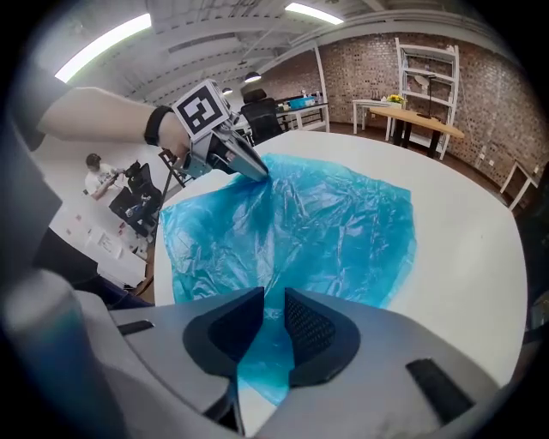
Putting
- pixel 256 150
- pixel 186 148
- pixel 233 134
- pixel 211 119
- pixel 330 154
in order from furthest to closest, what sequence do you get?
pixel 256 150
pixel 330 154
pixel 233 134
pixel 186 148
pixel 211 119

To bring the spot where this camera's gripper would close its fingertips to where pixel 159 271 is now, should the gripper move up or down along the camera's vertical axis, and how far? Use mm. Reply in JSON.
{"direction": "down", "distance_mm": 39}

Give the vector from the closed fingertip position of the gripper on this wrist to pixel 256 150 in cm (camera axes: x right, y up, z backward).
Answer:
(-6.7, 30.8, -32.0)

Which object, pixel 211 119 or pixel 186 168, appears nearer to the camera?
pixel 211 119

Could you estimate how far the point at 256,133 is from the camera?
68.68 inches

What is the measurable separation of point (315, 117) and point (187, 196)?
14.906 feet

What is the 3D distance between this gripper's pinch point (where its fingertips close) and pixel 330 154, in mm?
311

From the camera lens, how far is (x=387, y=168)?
20.0cm

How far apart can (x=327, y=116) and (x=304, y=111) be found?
643mm

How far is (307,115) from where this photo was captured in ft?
10.388

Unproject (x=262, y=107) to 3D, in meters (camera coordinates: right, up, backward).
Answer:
(-0.214, 1.668, -1.522)

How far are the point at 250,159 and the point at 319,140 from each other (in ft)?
0.908

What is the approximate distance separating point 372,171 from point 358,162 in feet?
0.145

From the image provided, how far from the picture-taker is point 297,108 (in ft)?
5.873

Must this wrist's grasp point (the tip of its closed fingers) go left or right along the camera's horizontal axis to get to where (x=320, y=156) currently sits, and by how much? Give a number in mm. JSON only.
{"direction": "right", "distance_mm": 114}

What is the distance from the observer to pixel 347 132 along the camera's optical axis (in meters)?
2.458

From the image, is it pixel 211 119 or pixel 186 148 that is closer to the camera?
pixel 211 119

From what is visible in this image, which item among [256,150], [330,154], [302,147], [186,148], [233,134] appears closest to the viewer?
[186,148]

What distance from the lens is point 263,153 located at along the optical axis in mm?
394

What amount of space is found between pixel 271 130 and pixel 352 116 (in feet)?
8.851

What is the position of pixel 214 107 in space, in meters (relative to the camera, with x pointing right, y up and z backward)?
(-0.092, 0.167, -0.142)

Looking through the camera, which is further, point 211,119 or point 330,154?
point 330,154

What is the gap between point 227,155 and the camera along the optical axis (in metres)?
0.190

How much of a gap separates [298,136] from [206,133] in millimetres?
374

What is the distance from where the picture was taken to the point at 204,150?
17.4 cm

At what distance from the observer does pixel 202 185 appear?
356mm

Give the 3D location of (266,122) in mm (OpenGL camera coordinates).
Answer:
(-156, 1495, -1659)
